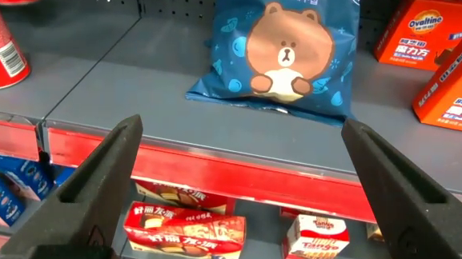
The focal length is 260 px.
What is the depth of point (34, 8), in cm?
47.9
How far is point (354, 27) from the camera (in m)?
0.240
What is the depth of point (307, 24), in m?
0.244
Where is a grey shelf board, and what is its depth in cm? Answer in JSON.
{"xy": [138, 81], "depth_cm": 33.6}
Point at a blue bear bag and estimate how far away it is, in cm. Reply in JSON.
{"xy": [286, 29], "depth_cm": 24.7}
